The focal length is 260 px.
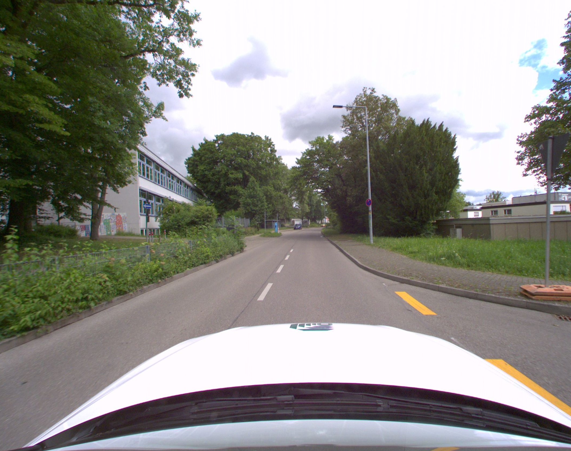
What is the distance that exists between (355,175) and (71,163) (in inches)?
952

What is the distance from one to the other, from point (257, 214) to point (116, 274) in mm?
34152

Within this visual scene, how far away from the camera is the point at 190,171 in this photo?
54130mm

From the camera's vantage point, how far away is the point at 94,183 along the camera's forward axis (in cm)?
1335

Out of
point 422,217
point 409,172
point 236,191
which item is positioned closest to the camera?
point 409,172

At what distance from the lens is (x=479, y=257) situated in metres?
7.34

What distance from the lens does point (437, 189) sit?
615 inches

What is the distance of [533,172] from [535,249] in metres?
26.0

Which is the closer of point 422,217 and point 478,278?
point 478,278

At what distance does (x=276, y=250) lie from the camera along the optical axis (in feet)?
51.6

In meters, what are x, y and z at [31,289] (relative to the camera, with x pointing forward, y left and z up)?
(4.23, 3.74, -0.93)

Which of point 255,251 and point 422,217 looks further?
point 422,217

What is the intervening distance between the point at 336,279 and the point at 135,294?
15.8ft

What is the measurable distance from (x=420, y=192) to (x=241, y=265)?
12078 millimetres

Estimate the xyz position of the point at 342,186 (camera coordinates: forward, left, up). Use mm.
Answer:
(27577, -6207, 4141)

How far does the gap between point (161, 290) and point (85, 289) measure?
1828 mm

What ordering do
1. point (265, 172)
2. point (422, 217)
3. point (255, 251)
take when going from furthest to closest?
point (265, 172)
point (422, 217)
point (255, 251)

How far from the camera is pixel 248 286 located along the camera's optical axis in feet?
21.4

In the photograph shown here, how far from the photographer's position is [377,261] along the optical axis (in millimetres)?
9234

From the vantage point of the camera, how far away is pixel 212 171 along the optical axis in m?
51.5

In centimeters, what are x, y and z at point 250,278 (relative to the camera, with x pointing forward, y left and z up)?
(751, 95, -149)

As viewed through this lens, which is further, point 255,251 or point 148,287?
point 255,251

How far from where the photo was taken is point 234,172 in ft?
163
